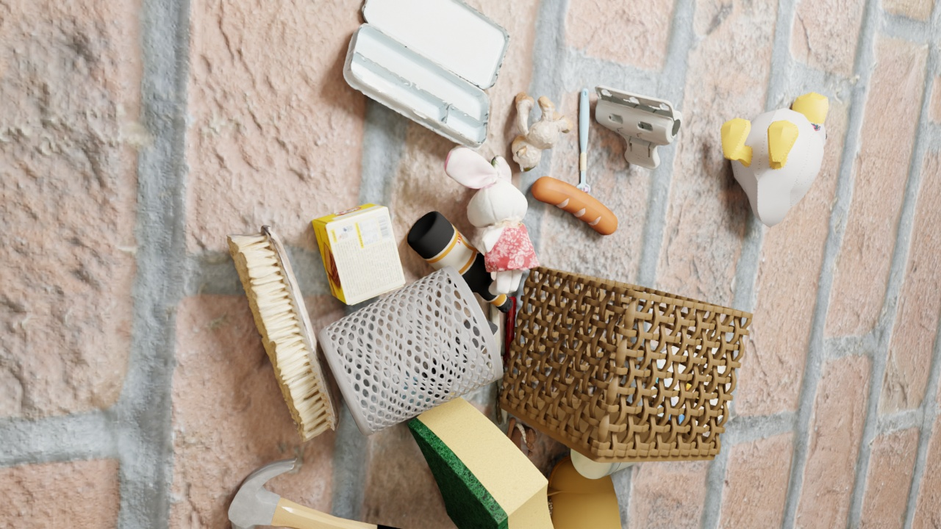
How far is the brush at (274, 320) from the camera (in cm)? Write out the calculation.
Edges: (250, 235), (322, 433)
Actual size across the view ≈ 25.1 cm
Size in pixels = √((322 − 250)² + (433 − 235)²) = 211 px
Focal length ≈ 670 px
Depth = focal length × actual size / size in pixels = 670 × 25.1 / 211 = 79.7 cm
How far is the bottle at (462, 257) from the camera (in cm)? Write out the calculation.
Edges: (417, 220), (508, 311)
Actual size across the view ≈ 17.7 cm
Size in pixels = √((508 − 417)² + (311 − 220)²) = 129 px
Depth = focal length × actual size / size in pixels = 670 × 17.7 / 129 = 91.9 cm
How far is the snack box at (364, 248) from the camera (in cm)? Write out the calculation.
Edges: (348, 210), (373, 297)
Actual size across the view ≈ 11.4 cm
Size in pixels = √((373 − 348)² + (297 − 210)²) = 91 px
Depth = focal length × actual size / size in pixels = 670 × 11.4 / 91 = 83.9 cm
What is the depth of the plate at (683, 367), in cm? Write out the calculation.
Edges: (644, 323), (714, 405)
Actual size across the view ≈ 19.3 cm
Size in pixels = √((714 − 644)² + (405 − 323)²) = 108 px
Depth = focal length × actual size / size in pixels = 670 × 19.3 / 108 = 119.7 cm
